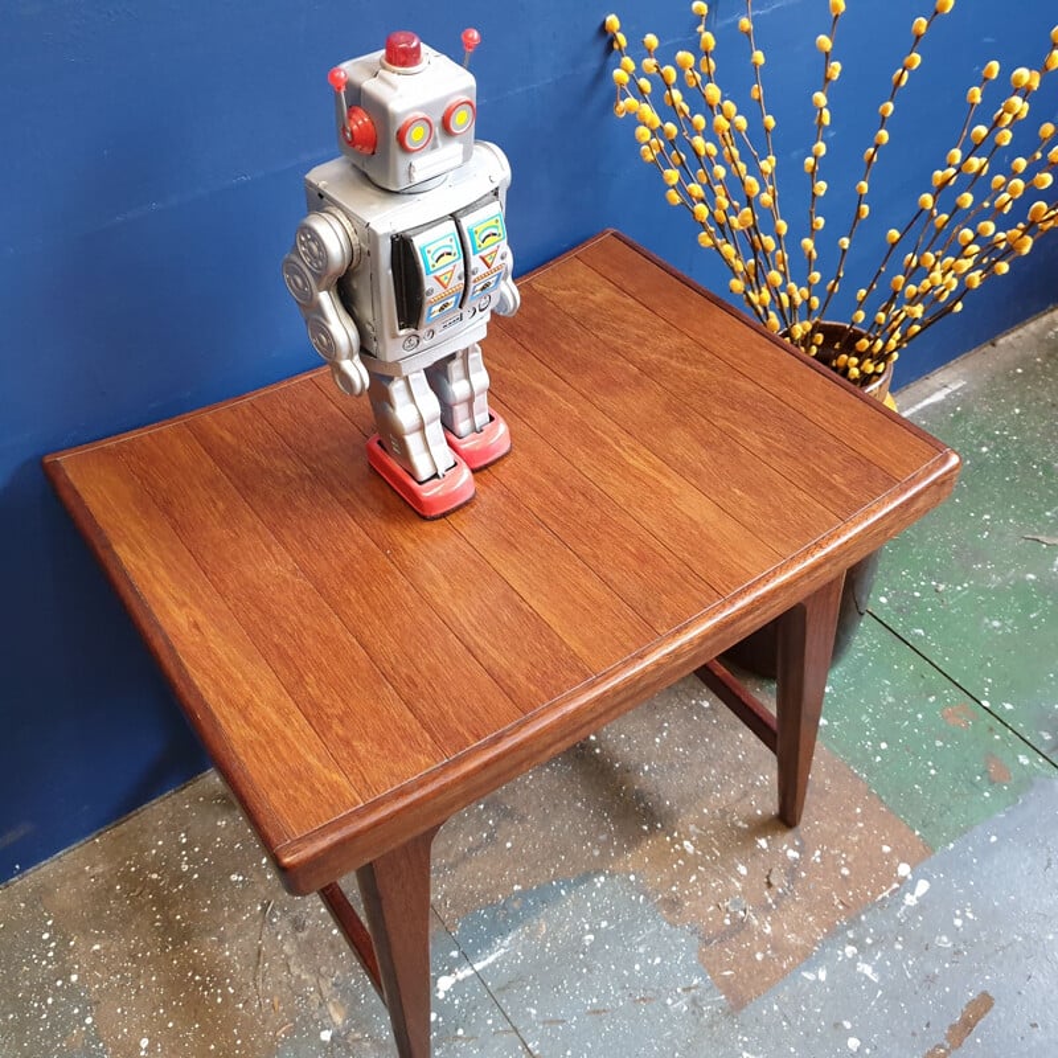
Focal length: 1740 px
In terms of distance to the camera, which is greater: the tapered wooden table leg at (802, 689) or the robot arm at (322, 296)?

the tapered wooden table leg

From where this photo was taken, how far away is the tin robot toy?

roughly 92.3 cm

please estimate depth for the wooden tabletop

roughly 99.7 cm

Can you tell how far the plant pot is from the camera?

roughly 132.9 cm

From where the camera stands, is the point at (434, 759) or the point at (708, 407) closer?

the point at (434, 759)

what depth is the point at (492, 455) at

roughly 106.1 cm

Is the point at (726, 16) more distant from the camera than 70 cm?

yes

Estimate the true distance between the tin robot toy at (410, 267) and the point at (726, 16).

roughly 39.1 cm

